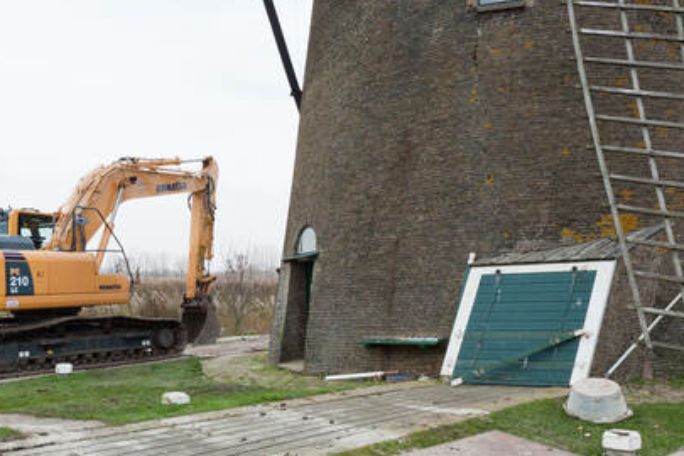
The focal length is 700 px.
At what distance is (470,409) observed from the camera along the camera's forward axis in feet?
21.4

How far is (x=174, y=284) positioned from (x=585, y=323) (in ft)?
84.1

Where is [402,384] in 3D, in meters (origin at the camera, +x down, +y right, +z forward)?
(1.93, 0.74, 8.47)

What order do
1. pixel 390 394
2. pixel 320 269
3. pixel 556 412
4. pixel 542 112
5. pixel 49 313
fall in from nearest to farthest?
pixel 556 412 → pixel 390 394 → pixel 542 112 → pixel 320 269 → pixel 49 313

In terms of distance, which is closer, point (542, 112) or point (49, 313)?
point (542, 112)

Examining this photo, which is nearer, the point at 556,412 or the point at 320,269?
the point at 556,412

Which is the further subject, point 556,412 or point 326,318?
point 326,318

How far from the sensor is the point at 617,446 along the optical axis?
4.90 m

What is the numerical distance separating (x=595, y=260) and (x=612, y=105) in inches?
82.4

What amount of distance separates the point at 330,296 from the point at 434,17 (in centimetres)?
443

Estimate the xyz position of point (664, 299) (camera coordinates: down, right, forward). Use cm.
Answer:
(87, 378, 831)

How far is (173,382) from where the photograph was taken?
34.0 ft

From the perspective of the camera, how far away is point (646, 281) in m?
8.11

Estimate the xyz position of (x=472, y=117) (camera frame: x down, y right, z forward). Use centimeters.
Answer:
(-149, 177, 978)

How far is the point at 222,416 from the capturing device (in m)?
6.52

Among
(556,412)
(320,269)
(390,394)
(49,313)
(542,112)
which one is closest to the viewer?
(556,412)

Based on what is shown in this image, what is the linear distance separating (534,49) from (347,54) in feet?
10.3

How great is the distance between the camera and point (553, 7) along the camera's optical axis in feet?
31.8

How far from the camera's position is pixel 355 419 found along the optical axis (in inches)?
247

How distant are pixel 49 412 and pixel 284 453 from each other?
362 centimetres

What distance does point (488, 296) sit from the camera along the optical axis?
8932 mm

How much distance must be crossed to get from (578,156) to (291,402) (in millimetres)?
4935

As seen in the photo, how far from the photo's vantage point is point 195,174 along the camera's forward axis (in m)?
15.2
